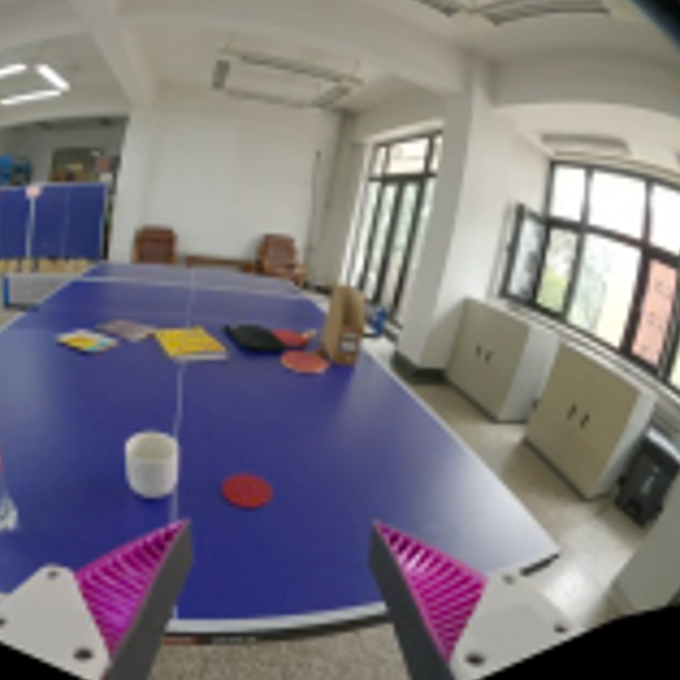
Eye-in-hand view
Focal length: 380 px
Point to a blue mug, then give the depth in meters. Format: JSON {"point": null, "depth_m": null}
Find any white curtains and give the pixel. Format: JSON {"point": null}
Depth-wise, the flat red disc at (244, 487) or the point at (97, 240): which comes first? Format: JSON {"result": "flat red disc at (244, 487)"}
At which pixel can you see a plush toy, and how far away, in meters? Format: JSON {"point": null, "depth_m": null}
Locate a blue ping-pong table with one point. Format: JSON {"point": [318, 508]}
